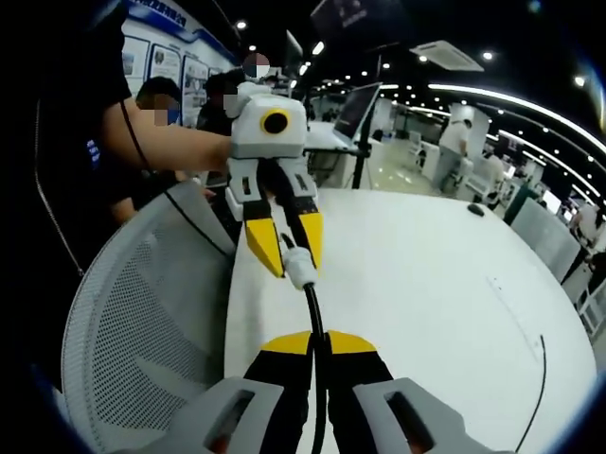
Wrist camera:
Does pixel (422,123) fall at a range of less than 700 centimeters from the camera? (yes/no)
yes
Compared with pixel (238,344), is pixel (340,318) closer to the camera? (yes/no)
no
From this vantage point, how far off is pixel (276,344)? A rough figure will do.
I'd say 8 centimeters.
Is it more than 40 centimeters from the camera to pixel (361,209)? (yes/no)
yes
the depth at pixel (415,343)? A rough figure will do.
I'd say 24 centimeters.
